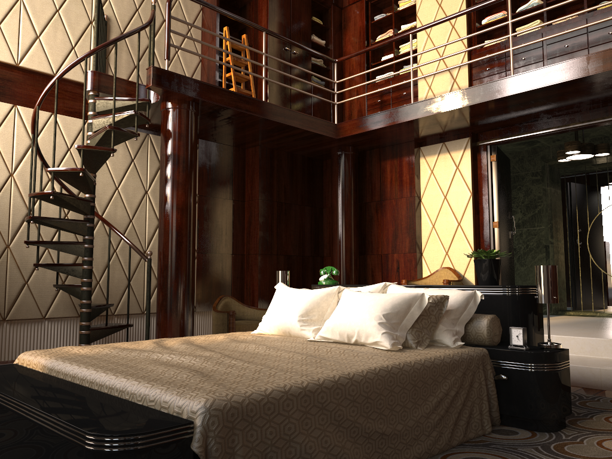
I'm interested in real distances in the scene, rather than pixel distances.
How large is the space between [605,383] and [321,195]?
3969 mm

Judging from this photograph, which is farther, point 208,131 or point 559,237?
point 559,237

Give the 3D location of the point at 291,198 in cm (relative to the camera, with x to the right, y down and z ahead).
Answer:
(-17, -36, 625)

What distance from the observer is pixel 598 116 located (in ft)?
15.4

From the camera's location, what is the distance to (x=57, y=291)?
14.8 ft

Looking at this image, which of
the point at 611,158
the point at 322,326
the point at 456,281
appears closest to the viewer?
the point at 322,326

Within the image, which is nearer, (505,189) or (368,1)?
(505,189)

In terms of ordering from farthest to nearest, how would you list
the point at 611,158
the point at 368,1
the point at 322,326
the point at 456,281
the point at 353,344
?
the point at 368,1
the point at 611,158
the point at 456,281
the point at 322,326
the point at 353,344

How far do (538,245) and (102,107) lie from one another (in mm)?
5081

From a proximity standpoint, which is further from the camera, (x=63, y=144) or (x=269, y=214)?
(x=269, y=214)

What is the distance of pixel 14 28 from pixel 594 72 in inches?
182

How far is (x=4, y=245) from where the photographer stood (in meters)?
4.26

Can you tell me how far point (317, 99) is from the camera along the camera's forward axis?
21.0 feet

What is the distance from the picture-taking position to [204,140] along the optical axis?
572 cm

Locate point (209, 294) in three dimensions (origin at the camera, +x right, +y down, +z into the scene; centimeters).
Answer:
(-102, 69, 562)

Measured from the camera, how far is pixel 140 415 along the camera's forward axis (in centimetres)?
143

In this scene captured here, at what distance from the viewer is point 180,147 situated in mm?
4413

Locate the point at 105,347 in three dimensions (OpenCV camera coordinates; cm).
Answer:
(-90, 53, 238)

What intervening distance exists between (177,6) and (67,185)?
2.31 metres

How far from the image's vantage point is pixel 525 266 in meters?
6.51

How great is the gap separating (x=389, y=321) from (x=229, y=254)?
364 cm

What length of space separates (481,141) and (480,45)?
1101 millimetres

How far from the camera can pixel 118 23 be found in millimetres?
5106
